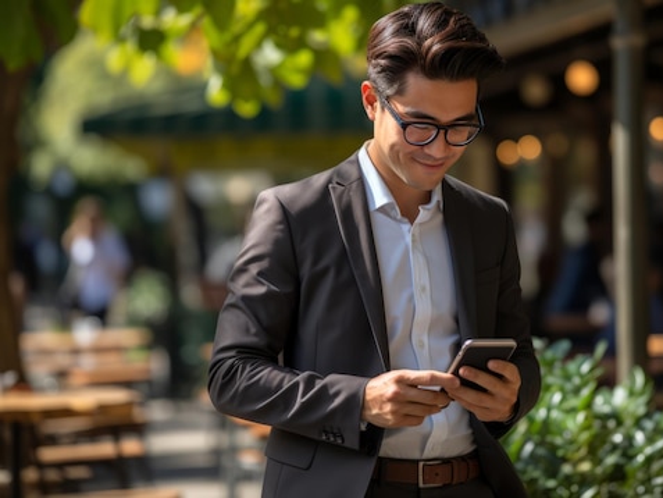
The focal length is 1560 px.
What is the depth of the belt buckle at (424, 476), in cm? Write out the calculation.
Opposite edges: (430, 461), (430, 487)
Real size ≈ 5.3 cm
Apparent size = 487 − 461 = 26 px
Distance = focal length × real size ÷ apparent size = 1560 × 5.3 ÷ 26 = 318.0 cm
